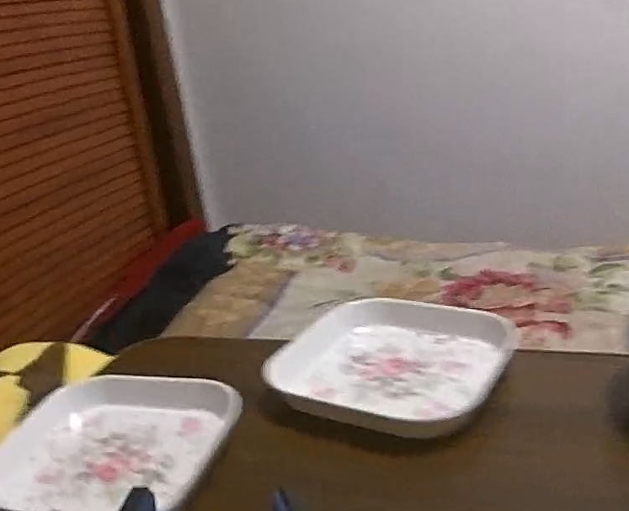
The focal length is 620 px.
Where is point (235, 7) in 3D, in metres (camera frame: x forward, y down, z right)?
(2.147, -0.911, -0.258)

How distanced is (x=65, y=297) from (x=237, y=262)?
426 millimetres

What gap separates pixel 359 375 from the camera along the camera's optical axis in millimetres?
427

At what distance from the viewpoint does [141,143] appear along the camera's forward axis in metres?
1.28

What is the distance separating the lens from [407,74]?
2045mm

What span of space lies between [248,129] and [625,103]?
1.35 meters

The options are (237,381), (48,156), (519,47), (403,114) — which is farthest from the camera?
(403,114)

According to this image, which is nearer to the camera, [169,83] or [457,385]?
[457,385]

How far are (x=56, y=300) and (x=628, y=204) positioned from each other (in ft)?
5.86

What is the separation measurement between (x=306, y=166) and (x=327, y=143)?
0.12 m

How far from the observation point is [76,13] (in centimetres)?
108.9

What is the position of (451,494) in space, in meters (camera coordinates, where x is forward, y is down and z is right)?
(0.306, 0.122, 0.075)

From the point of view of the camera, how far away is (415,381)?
1.345 feet

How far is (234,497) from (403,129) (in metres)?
1.92

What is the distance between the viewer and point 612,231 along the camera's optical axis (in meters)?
1.98

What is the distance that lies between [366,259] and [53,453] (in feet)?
3.48

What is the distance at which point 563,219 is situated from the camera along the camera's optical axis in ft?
6.66

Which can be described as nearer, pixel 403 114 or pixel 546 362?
pixel 546 362

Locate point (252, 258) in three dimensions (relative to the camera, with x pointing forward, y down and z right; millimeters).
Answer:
(1387, 7, -138)

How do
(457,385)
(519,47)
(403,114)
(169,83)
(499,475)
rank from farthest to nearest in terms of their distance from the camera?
(403,114)
(519,47)
(169,83)
(457,385)
(499,475)

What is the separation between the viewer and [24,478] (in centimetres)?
34.6

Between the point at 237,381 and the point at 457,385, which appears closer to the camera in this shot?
the point at 457,385

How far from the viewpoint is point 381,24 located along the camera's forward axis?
2008mm
